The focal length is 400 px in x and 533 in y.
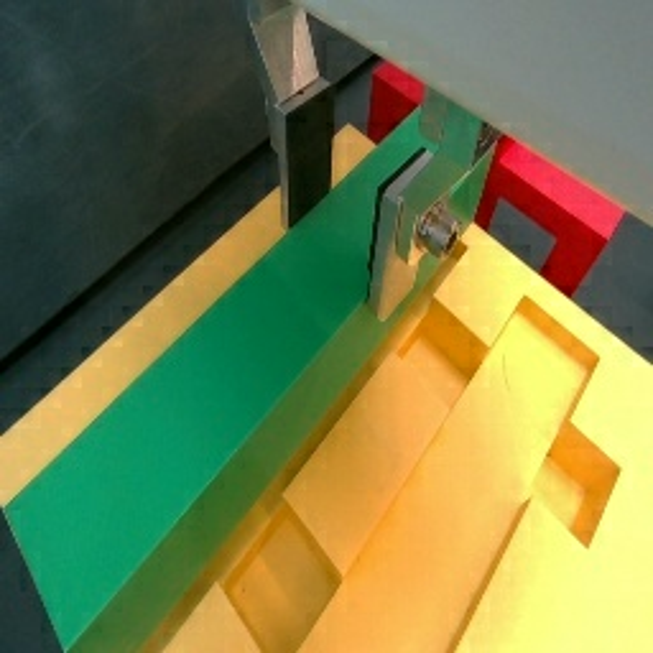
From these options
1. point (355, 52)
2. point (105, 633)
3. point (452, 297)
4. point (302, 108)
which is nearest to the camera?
point (105, 633)

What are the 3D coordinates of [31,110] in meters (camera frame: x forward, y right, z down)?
(0.234, -0.170, -0.097)

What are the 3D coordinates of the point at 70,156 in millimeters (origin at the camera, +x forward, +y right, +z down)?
(246, -154, -80)

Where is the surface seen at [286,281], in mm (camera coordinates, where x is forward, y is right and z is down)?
(138, -11, -12)

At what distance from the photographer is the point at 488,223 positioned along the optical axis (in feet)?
0.828

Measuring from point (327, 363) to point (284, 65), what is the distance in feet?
0.236

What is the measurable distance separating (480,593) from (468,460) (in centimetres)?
4.1

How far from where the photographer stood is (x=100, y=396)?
17.4 centimetres

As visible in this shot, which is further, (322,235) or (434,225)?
(322,235)

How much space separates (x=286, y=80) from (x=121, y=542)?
0.109 metres

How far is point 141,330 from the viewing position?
18.8cm

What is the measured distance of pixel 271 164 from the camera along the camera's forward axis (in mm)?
315

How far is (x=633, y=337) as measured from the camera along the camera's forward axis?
0.826 ft

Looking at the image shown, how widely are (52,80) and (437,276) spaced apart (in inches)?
9.55

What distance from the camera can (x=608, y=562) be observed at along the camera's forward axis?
14.8 centimetres

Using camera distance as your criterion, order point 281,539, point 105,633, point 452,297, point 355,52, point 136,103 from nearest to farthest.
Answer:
point 105,633, point 281,539, point 452,297, point 136,103, point 355,52

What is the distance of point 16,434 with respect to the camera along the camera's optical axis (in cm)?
16.7

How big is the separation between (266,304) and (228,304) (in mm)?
13

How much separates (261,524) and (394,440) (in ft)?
0.200

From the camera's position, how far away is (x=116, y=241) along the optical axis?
26.3 cm

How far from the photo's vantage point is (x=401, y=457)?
6.51 inches

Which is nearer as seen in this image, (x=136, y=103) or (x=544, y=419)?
(x=544, y=419)

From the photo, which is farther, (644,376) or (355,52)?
(355,52)
